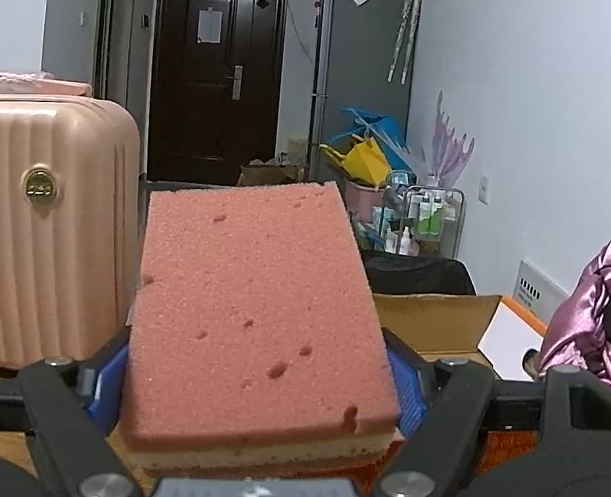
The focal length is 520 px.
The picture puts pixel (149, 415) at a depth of 116 millimetres.
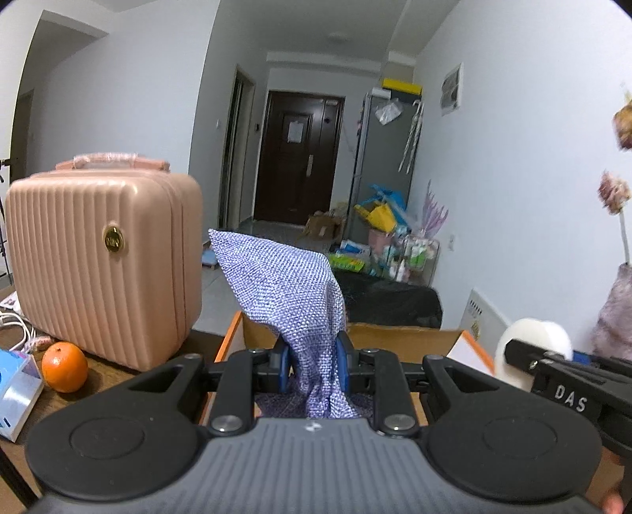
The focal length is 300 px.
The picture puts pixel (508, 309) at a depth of 962 millimetres.
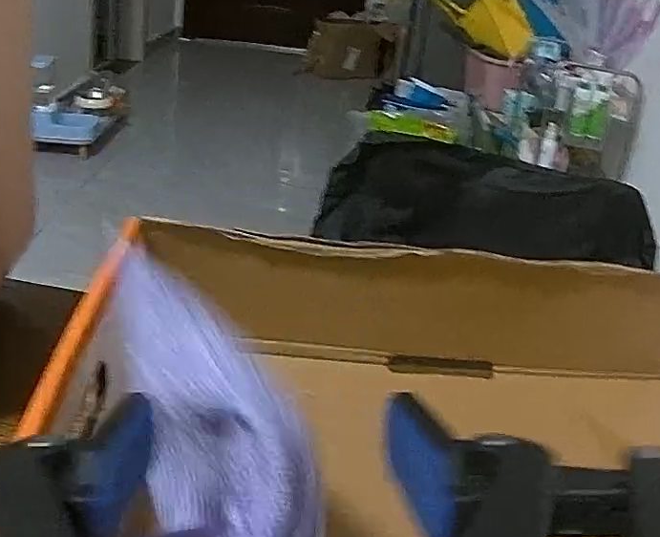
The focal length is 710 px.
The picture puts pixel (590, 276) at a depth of 355 millimetres.
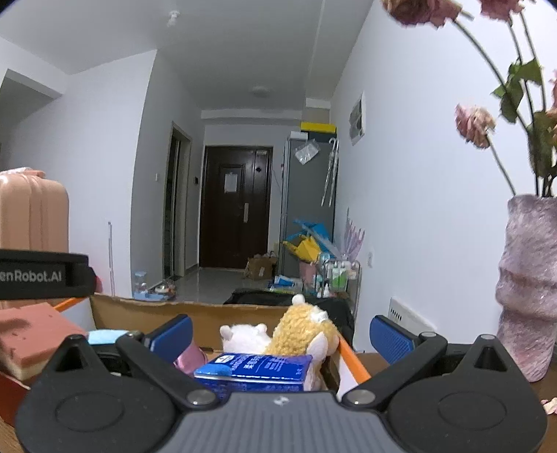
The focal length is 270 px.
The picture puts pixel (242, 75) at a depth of 3094 millimetres.
